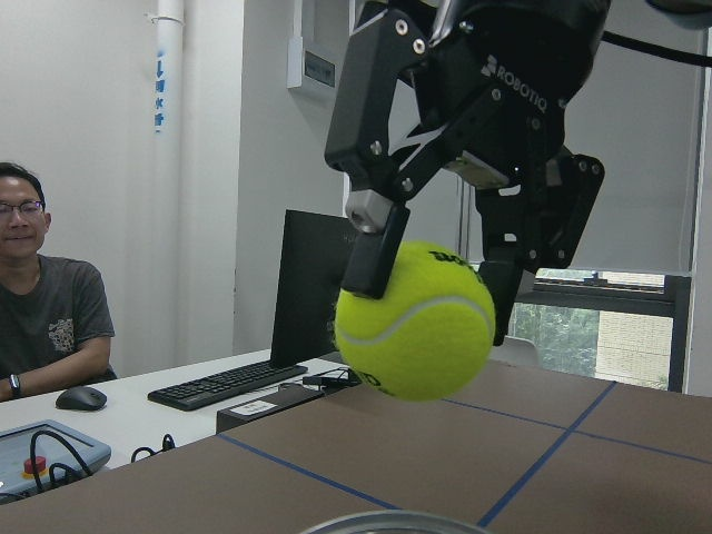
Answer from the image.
Point to a seated person, then give the depth in feet.

[45, 302], 5.2 ft

What's the depth of pixel [594, 458] in this frame?

2.5 ft.

What's farther from the viewpoint: pixel [22, 214] or pixel [33, 43]?

Pixel [33, 43].

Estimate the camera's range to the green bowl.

Not visible.

